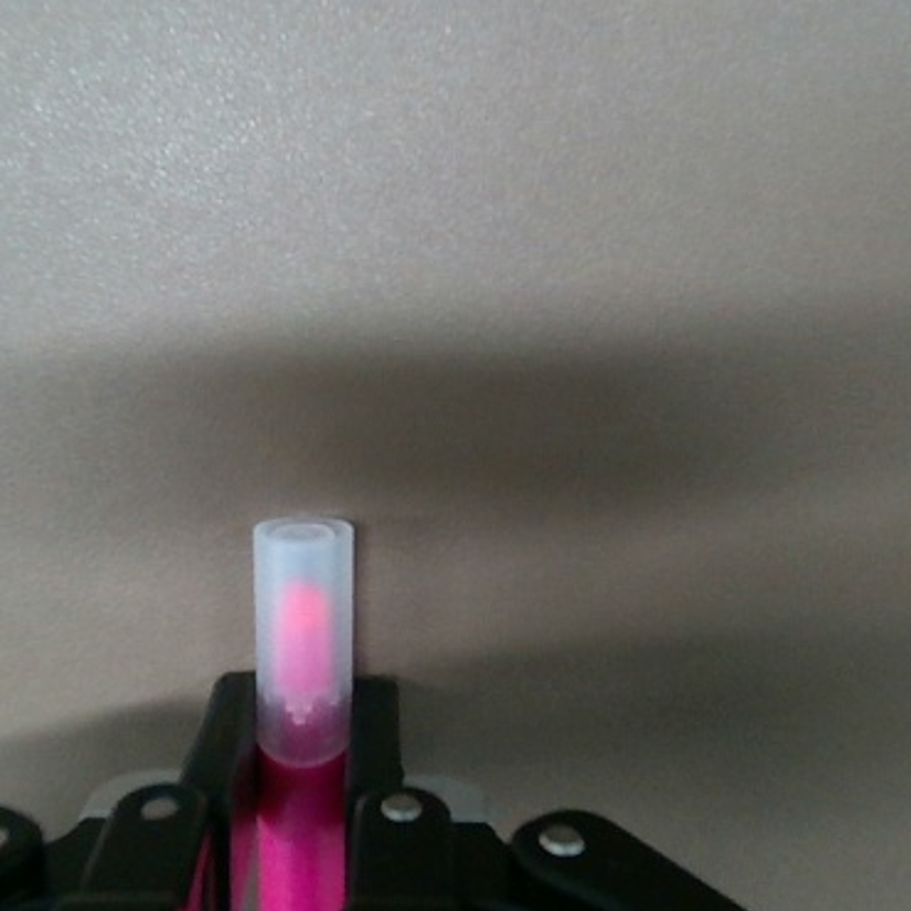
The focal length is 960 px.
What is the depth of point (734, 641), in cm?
15.1
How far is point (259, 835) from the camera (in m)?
0.14
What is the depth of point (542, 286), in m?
0.14
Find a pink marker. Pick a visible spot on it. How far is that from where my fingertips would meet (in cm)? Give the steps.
Where the fingertips would meet: at (302, 738), depth ≈ 16.4 cm
Pink marker: at (301, 552), depth ≈ 13.7 cm
Ahead = object depth − fingertip depth = 13.7 − 16.4 = -2.7 cm
Right of the fingertips ≈ 0.2 cm
Down from the fingertips ≈ -3.7 cm
Straight-line distance = √(ahead² + right² + down²) = √((-2.7)² + 0.2² + (-3.7)²) = 4.6 cm
